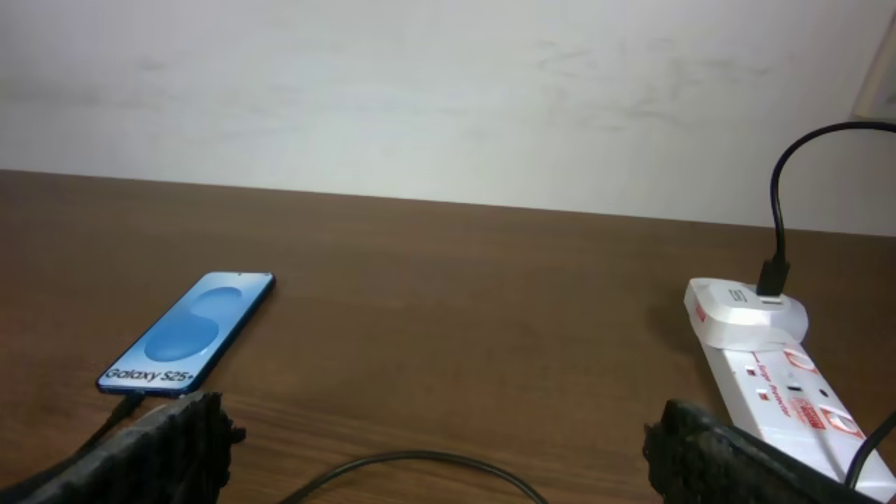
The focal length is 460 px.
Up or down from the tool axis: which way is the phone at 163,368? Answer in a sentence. In the gripper's frame, the vertical direction toward the phone at 163,368 is down.
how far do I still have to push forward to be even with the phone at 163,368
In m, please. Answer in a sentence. The remaining forward travel before the fingers are even with the phone at 163,368 is 0.198 metres.
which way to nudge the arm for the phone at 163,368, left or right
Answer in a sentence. Measured against the claw, the phone at 163,368 lies left.
